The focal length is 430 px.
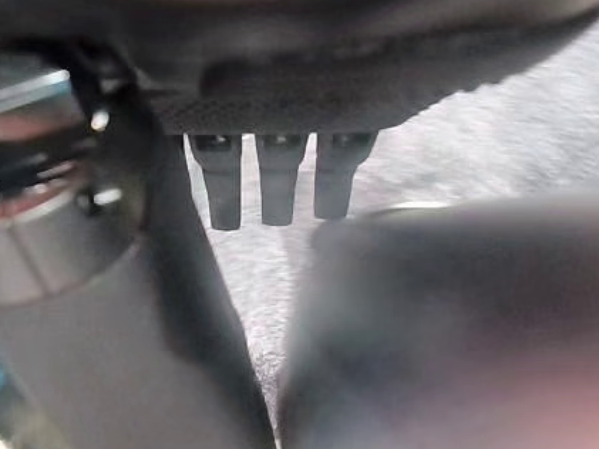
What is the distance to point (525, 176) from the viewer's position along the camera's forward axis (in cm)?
61.5

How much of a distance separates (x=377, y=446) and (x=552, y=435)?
0.03 meters

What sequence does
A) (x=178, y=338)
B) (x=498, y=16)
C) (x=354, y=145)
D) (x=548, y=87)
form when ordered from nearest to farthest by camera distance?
(x=498, y=16) → (x=178, y=338) → (x=354, y=145) → (x=548, y=87)

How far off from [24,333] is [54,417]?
2.1cm

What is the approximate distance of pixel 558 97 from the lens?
60.7 centimetres

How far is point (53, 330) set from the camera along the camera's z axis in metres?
0.06

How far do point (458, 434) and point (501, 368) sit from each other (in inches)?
0.59

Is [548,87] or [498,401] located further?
[548,87]

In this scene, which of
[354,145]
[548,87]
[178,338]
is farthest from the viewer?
[548,87]

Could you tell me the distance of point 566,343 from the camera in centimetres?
8.5

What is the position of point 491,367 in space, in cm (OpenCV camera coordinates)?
(3.5, 2.7, 8.5)

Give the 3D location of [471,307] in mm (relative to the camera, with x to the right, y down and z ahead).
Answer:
(38, 19, 101)

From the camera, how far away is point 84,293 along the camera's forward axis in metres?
0.06

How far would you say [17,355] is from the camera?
0.06 meters

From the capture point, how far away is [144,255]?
63 millimetres

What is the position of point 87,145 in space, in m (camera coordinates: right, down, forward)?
(-0.030, -0.011, 0.057)

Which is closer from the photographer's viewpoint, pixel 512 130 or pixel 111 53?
pixel 111 53

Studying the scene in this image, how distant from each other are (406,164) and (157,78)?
23.30 inches

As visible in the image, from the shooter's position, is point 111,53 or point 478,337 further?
point 478,337

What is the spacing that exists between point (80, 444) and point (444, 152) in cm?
60.9

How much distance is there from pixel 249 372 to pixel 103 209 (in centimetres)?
5.3

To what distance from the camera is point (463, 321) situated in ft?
0.32

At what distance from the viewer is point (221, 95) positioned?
0.212ft
